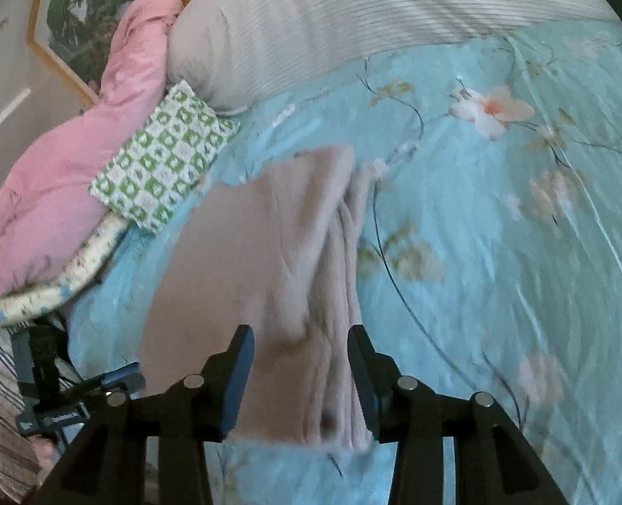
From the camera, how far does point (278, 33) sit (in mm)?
408

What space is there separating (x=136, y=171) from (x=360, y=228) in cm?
51.3

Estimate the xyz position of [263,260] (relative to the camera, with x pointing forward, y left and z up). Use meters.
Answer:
(0.196, 0.035, -0.006)

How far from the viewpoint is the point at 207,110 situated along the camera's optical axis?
569 mm

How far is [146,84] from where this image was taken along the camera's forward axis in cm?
44.6

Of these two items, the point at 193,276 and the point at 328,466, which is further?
the point at 193,276

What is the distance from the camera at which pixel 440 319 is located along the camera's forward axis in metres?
0.157

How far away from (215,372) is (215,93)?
27.63 inches

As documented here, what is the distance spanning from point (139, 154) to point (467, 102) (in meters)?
0.610

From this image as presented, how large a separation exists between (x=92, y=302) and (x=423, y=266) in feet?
2.268

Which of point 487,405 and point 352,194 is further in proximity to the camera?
point 352,194

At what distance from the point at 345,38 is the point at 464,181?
0.392 m

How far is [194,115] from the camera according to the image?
1.757ft

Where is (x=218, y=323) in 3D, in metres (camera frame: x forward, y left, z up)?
(0.187, 0.069, -0.053)

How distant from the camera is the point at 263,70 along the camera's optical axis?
0.498m

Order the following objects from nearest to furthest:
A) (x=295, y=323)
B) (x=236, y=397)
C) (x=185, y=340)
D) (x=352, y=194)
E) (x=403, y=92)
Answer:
(x=236, y=397) → (x=295, y=323) → (x=185, y=340) → (x=352, y=194) → (x=403, y=92)

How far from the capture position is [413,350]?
6.07 inches

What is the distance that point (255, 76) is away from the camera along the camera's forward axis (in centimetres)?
51.3

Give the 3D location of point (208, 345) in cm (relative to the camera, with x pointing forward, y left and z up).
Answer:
(18.0, 7.5, -6.8)

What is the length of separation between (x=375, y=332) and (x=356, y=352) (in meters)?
0.079

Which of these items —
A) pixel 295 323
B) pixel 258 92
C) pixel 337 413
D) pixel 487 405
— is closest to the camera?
pixel 487 405

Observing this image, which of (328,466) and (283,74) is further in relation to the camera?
(283,74)

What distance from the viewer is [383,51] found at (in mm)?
382
